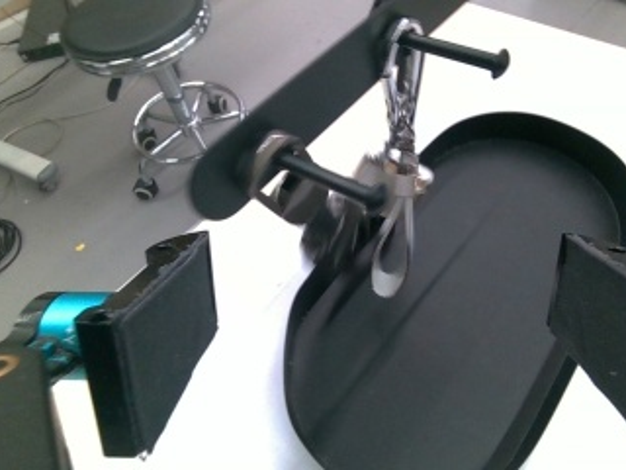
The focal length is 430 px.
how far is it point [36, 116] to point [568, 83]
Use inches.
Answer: 64.0
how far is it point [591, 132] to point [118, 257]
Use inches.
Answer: 42.4
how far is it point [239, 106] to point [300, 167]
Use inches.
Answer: 45.9
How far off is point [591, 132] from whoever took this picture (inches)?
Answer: 13.8
